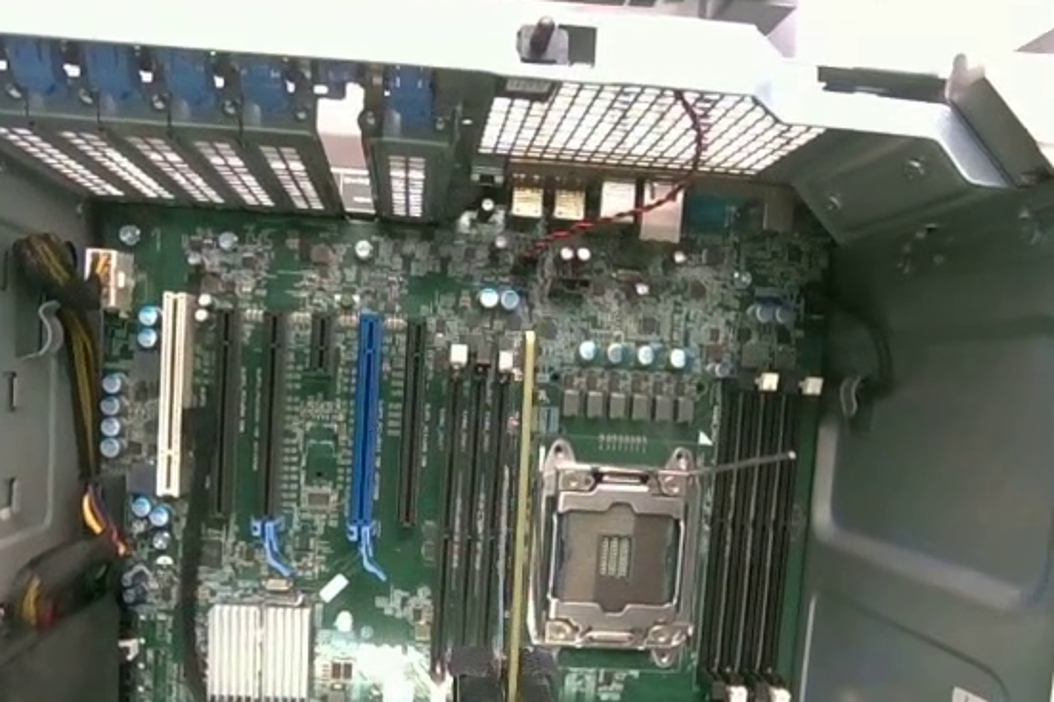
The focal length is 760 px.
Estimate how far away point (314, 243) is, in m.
0.327
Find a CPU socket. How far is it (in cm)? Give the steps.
Pixel: (616, 528)
Opposite edges: (609, 647), (621, 468)
Size in the image = sqrt((621 - 609)^2 + (647 - 468)^2) = 179 px
True size ≈ 8.3 cm
Distance = focal length * true size / size in the image = 760 * 8.3 / 179 = 35.2 cm
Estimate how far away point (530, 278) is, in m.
0.334
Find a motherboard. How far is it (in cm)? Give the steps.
Pixel: (318, 385)
Opposite edges: (129, 504), (810, 471)
Size in the image = sqrt((810 - 129)^2 + (504 - 471)^2) = 682 px
True size ≈ 30.6 cm
Distance = focal length * true size / size in the image = 760 * 30.6 / 682 = 34.1 cm
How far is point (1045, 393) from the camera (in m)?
0.224
